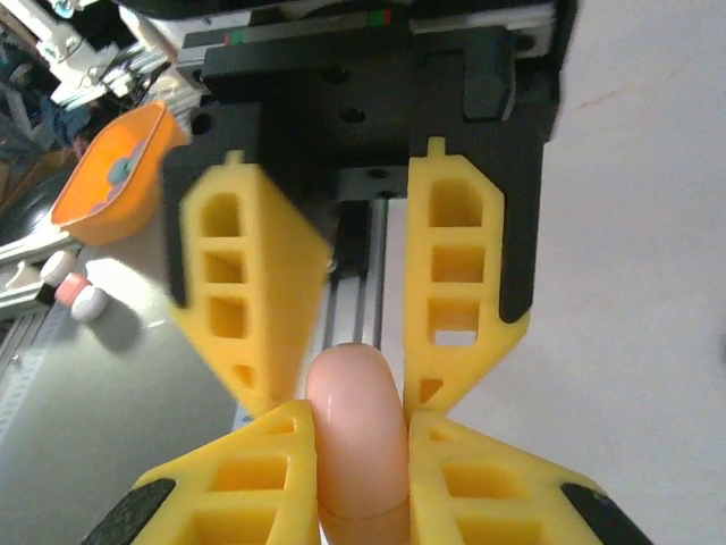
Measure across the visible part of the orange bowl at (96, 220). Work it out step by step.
True span ≈ 23.0 cm
Edges: (82, 242), (166, 108)
Span in pixels = √((166 − 82)² + (242 − 108)²) = 158 px
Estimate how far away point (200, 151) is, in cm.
10.5
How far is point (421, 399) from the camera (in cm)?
9.6
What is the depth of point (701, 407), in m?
0.251
